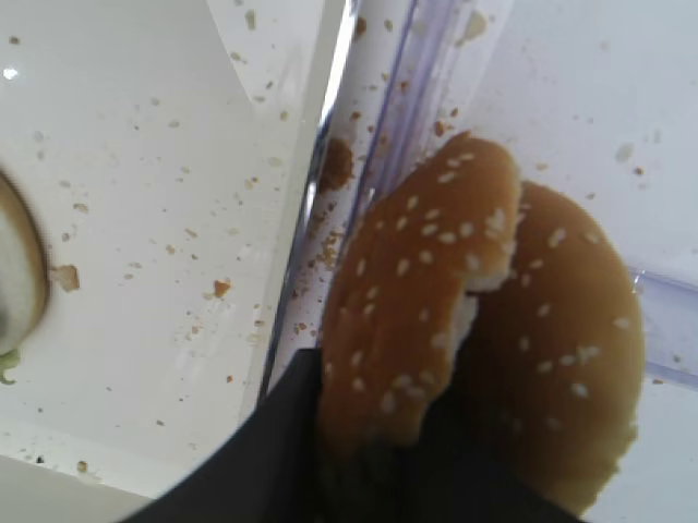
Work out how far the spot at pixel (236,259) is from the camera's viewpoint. It's about 17.9 cm away.
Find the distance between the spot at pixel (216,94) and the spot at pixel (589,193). Somewhere around 11.2 cm.
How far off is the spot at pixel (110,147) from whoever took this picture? Roughly 16.6 cm.
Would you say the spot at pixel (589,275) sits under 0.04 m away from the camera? no
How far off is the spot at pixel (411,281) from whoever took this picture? I'd say 7.9 cm.
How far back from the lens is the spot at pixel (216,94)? 15.5 cm from the camera.
